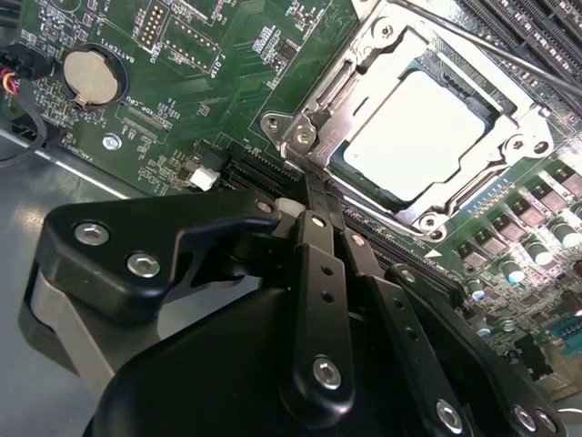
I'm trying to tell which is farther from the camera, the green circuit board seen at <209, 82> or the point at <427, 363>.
It would be the green circuit board seen at <209, 82>.
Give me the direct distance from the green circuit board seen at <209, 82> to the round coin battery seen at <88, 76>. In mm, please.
45 millimeters
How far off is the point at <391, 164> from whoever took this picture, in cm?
That's 14.5 centimeters.
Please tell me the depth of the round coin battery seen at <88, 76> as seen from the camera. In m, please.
Depth: 0.133 meters.
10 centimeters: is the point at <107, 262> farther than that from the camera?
no
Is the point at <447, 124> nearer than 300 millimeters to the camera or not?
yes
